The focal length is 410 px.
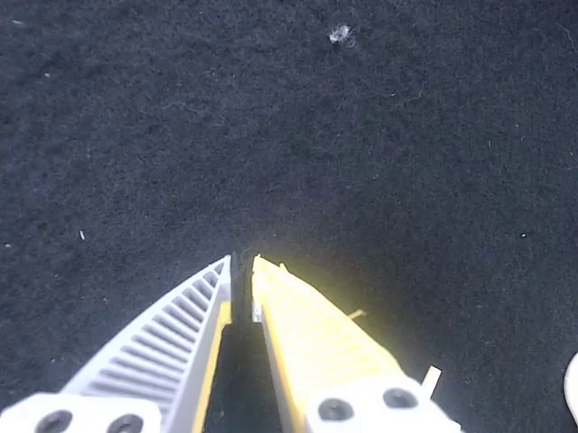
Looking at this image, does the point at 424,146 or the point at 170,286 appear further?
the point at 424,146

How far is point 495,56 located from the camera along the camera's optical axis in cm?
18.9

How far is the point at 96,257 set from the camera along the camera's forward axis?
138 millimetres

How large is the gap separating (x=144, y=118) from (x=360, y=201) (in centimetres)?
8.8

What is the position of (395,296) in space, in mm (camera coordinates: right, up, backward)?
(48, -35, -169)

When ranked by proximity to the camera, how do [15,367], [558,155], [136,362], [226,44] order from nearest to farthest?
[136,362] → [15,367] → [226,44] → [558,155]

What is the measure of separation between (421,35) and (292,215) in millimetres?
97

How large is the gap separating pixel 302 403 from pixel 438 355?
0.389ft

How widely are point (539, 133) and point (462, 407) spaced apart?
13.0cm

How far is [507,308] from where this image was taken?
18.5 cm

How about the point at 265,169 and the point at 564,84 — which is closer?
the point at 265,169

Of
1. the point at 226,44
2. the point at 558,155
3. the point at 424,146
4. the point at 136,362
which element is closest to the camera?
the point at 136,362

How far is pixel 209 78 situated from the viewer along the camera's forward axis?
151 mm

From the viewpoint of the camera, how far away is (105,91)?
0.14 metres

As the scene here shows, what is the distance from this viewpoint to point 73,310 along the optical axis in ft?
0.45

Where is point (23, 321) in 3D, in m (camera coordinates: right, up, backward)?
(-0.082, -0.035, -0.131)

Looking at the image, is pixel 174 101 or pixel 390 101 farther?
pixel 390 101

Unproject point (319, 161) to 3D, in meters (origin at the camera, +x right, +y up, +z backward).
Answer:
(0.016, 0.019, -0.162)

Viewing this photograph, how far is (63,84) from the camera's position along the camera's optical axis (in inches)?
5.39

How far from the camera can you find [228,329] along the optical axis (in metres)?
0.14

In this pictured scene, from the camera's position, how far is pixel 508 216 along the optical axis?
18.7 centimetres

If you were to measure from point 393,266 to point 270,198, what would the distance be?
59 millimetres

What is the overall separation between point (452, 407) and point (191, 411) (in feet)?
0.45
